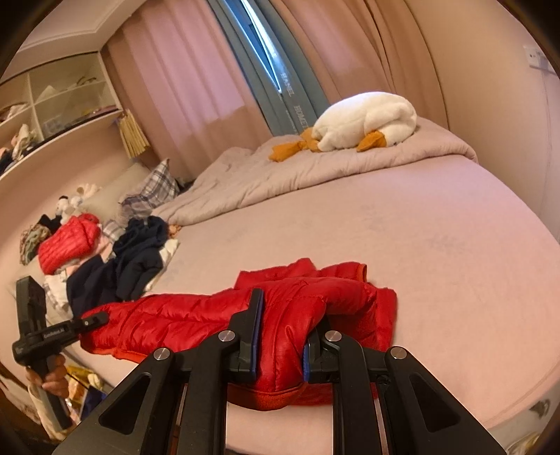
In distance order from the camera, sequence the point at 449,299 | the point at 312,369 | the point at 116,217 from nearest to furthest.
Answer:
the point at 312,369
the point at 449,299
the point at 116,217

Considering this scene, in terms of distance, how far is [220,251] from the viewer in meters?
0.72

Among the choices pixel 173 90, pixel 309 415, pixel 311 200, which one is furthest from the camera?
pixel 173 90

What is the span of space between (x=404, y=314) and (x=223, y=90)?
5.428 feet

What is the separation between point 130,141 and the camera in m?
1.36

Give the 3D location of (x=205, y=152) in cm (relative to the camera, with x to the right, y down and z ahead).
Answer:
(-59.6, -70.5, 157.0)

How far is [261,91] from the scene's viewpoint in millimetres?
1197

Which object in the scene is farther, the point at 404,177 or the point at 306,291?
the point at 404,177

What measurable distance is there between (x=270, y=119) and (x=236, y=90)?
34.1 centimetres

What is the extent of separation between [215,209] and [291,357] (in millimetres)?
964

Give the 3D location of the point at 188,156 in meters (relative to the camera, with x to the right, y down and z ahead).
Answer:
(-0.763, -0.698, 1.601)

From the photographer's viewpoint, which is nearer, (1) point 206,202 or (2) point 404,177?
(2) point 404,177

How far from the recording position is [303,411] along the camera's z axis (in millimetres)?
243

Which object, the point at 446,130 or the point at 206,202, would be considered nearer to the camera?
the point at 446,130

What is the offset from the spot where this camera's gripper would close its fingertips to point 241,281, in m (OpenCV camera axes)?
(-0.087, 0.058, 0.353)

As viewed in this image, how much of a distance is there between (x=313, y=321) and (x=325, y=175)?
776 millimetres

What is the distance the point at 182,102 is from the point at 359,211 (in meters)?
1.59

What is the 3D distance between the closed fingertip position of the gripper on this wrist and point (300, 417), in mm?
249

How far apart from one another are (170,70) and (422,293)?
196.4 centimetres

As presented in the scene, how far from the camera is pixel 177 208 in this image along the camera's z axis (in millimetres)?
1084

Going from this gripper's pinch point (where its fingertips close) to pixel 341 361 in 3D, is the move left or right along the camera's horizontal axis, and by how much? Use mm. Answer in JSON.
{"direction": "right", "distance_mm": 20}

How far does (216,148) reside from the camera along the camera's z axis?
154.6cm

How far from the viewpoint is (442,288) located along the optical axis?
0.29m

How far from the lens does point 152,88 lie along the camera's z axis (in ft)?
3.96

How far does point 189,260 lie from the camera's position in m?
0.76

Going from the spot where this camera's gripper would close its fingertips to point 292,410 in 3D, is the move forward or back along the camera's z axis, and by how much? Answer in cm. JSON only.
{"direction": "forward", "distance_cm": 12.1}

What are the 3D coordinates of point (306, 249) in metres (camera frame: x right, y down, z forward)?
(0.068, 0.024, 0.543)
